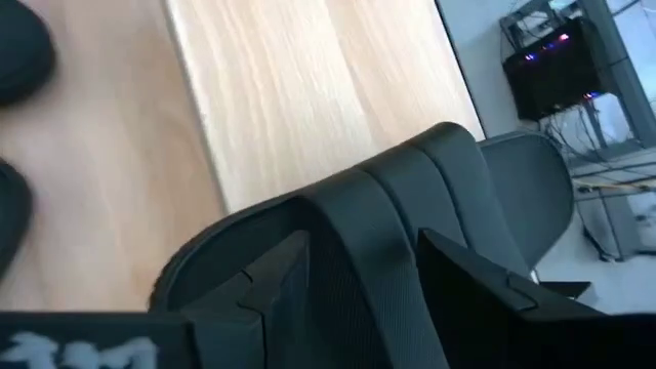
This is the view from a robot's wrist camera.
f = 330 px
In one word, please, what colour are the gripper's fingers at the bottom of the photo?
Black

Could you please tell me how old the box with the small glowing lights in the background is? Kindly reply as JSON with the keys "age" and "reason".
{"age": null, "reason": "The age of the box cannot be told from the photo."}

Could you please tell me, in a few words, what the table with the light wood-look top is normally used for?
Working at or placing things on

